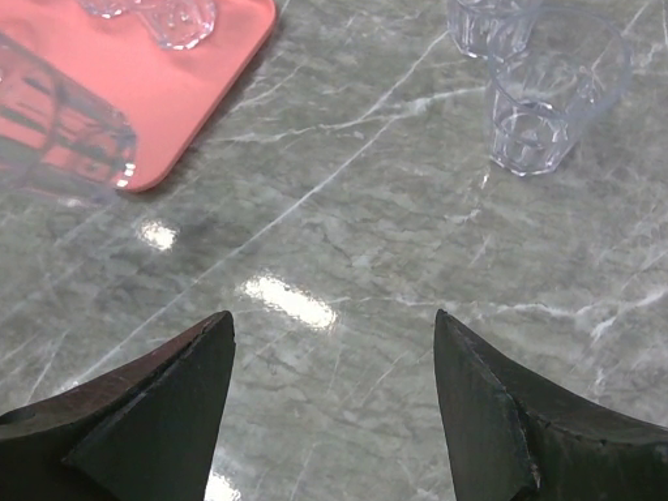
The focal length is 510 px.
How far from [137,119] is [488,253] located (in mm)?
312

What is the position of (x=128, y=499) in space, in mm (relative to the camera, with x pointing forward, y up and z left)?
(79, -39, 32)

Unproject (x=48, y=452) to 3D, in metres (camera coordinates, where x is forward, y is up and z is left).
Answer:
(0.061, -0.024, 0.034)

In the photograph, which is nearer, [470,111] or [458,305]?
[458,305]

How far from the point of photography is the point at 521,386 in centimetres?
8.9

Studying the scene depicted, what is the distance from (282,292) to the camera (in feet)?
1.235

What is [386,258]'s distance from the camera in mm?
374

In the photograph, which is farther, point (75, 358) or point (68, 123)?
point (75, 358)

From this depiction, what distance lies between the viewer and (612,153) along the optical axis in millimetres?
378

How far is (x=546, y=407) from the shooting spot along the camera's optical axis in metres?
0.078

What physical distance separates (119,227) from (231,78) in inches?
6.03

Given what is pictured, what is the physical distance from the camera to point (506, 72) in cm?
37.9

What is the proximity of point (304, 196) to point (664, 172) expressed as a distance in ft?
0.878

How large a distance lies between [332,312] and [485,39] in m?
0.263

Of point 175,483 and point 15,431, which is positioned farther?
point 175,483

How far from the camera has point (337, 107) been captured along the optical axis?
42.4 centimetres

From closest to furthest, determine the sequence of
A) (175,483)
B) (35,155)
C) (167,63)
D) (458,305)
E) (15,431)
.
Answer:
(15,431)
(175,483)
(35,155)
(458,305)
(167,63)

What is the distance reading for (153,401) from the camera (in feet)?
0.294

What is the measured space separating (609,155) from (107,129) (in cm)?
35.0

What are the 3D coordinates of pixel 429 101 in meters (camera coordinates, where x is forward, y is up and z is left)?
(0.415, 0.121, -0.078)

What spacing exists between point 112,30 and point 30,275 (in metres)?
0.239

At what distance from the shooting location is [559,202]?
1.216ft

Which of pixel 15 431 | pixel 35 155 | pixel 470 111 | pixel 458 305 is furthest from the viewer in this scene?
pixel 470 111
